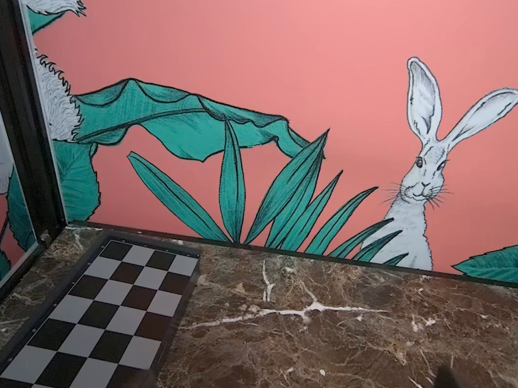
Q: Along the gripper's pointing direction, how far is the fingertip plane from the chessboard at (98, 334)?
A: about 16 cm
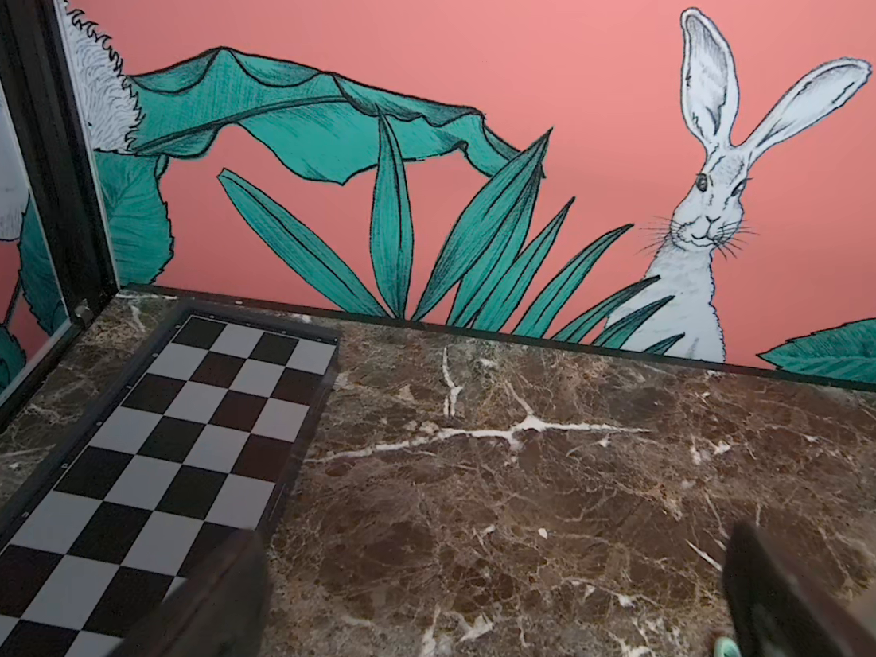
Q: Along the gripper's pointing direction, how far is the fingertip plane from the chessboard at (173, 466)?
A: about 16 cm
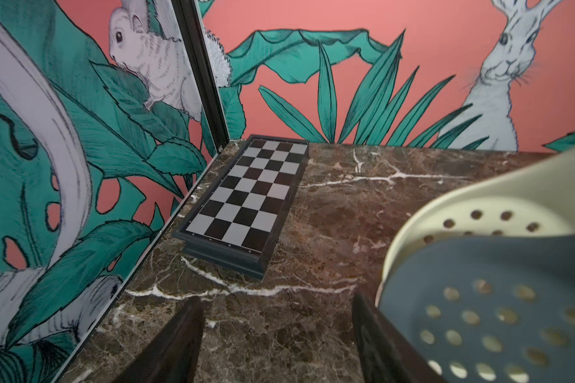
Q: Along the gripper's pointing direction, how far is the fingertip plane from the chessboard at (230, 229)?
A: about 16 cm
